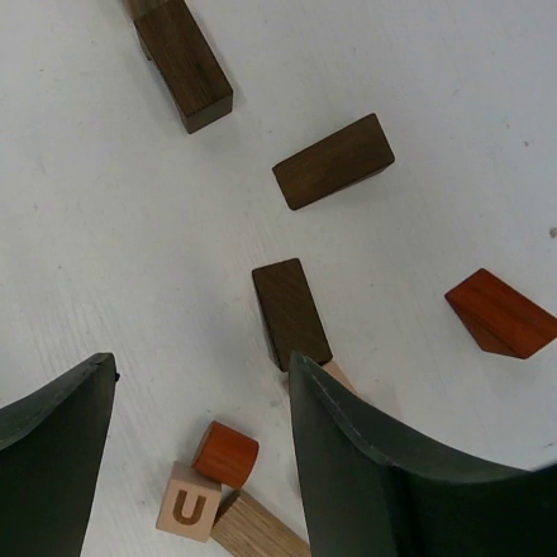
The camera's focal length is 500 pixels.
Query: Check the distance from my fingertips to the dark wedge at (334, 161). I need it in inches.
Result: 7.1
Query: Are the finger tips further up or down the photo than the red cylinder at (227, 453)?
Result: Up
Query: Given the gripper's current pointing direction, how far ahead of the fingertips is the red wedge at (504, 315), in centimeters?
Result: 9.0
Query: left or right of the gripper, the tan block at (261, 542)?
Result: right
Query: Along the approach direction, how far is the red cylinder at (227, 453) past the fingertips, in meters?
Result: 0.029
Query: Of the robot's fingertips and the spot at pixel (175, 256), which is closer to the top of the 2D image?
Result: The spot at pixel (175, 256)
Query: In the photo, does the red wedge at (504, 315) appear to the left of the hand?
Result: No
